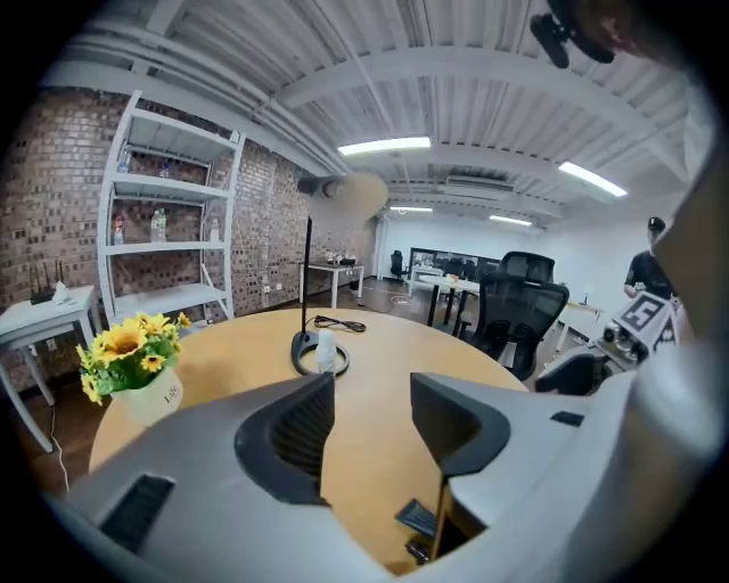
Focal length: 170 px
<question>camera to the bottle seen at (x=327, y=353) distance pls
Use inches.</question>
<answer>approx. 11.8 inches</answer>
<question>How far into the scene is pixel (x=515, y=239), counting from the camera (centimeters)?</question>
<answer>approx. 427.7 centimeters</answer>
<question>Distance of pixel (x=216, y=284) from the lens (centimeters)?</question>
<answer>approx. 163.5 centimeters</answer>
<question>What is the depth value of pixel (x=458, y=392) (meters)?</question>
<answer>approx. 0.073 meters</answer>
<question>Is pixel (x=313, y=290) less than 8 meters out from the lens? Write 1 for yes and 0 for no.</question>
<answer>1</answer>
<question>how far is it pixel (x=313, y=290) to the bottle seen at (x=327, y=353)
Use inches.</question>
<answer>approx. 130.8 inches</answer>
